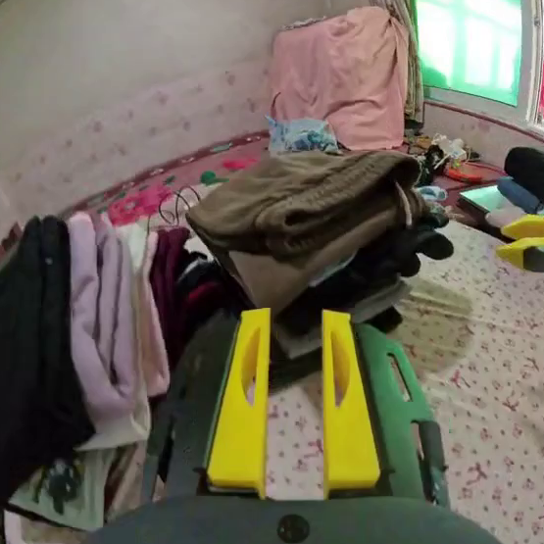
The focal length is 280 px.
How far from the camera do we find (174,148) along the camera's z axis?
2.027 m

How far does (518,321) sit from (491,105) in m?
1.344

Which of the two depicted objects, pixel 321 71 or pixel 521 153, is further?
pixel 321 71

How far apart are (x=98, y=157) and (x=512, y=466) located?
104.91 inches

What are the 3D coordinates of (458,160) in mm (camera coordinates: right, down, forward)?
(772, -508, 971)

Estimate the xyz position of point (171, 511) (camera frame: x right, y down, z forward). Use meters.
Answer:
(-0.024, 0.050, 0.043)

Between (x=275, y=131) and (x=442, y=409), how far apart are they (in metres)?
1.810

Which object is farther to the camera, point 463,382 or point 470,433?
point 463,382

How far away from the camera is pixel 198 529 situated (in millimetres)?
39

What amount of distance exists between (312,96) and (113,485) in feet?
6.385

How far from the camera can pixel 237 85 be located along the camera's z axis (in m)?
1.929

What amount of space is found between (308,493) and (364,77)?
1738 millimetres

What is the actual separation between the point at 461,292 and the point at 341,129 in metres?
1.275

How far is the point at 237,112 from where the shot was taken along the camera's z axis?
2022mm

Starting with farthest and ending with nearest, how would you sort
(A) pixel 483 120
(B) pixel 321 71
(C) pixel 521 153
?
(B) pixel 321 71 > (A) pixel 483 120 > (C) pixel 521 153

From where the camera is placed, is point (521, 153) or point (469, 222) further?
point (469, 222)

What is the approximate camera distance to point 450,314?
40.9 cm

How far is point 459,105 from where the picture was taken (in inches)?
46.60

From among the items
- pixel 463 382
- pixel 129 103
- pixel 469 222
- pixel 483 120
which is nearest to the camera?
pixel 463 382

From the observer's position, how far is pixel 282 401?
14.27 inches

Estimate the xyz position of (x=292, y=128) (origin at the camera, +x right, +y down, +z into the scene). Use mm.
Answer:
(110, -874, 1579)

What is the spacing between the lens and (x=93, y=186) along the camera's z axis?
1.985 m

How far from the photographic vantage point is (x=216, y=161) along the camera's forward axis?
5.887 feet
